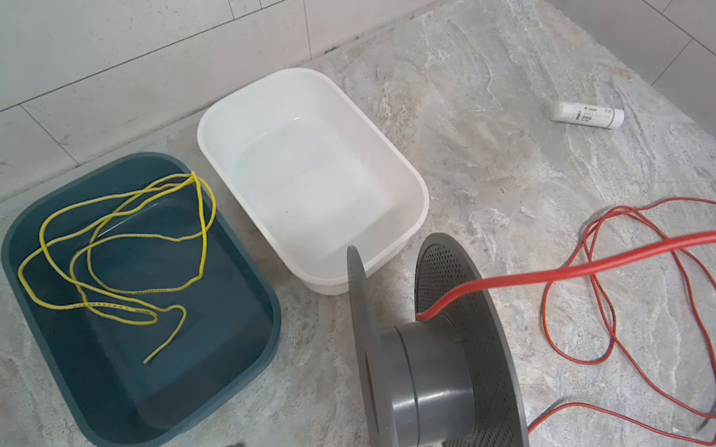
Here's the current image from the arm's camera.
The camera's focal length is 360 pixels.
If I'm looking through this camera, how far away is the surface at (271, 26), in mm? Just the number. 511
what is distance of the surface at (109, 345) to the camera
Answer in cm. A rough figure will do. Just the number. 36
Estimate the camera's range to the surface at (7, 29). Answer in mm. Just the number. 367
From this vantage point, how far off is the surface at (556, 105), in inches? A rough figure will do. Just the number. 20
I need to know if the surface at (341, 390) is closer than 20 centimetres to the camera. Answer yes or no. no
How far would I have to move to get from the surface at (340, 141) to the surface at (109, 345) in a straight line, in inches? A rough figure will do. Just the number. 12
